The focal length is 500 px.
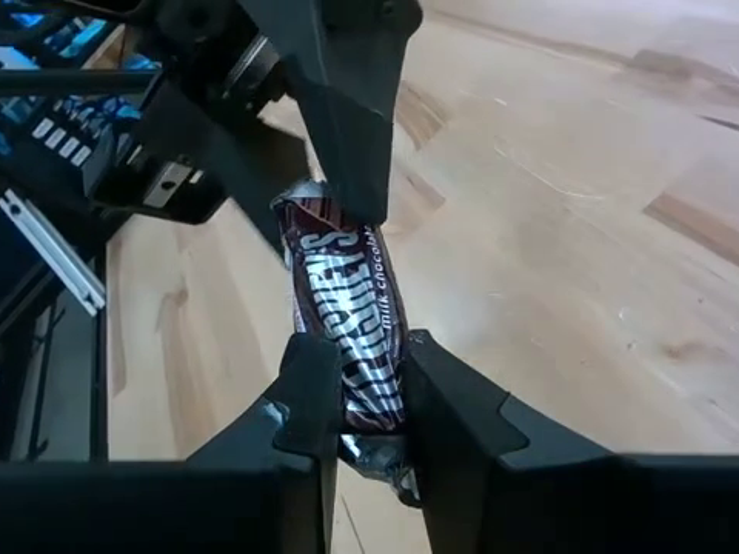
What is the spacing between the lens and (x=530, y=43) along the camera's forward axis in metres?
0.287

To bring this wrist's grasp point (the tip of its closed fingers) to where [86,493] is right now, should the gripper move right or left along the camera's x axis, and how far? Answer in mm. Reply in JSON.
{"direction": "left", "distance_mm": 22}

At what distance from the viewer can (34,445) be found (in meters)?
2.299

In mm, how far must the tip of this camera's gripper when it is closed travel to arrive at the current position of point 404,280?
143

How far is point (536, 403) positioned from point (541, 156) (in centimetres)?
11.9

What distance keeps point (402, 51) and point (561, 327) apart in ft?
0.376

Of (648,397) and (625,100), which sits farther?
(625,100)

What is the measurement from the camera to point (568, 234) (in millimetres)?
212

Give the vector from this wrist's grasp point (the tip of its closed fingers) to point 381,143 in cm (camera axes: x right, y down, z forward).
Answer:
(0.1, -5.3, 2.5)

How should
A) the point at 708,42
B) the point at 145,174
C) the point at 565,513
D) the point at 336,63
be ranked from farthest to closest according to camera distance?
the point at 708,42 > the point at 145,174 > the point at 336,63 > the point at 565,513

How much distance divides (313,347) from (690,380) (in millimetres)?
129

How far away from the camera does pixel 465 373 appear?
8.5 cm

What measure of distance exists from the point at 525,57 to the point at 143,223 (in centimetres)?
38.8

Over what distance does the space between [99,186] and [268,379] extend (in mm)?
135

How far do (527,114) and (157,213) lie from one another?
0.187 m

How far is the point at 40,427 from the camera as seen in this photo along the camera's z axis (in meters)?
2.350

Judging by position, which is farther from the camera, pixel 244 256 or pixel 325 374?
pixel 244 256

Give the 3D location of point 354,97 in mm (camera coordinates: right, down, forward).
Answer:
(-4, -47, 131)

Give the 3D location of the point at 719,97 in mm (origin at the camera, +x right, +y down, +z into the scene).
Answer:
(137, -70, 205)

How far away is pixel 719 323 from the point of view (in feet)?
0.543

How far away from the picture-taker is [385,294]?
0.368ft

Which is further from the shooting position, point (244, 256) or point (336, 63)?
point (244, 256)

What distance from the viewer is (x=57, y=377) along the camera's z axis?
2.508 metres

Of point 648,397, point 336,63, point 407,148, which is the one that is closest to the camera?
point 336,63

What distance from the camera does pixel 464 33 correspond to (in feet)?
1.084

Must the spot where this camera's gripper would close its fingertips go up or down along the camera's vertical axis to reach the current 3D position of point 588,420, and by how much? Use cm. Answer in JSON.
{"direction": "down", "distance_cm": 3.0}

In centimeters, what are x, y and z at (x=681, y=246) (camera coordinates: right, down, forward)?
(10.9, -1.1, 18.4)
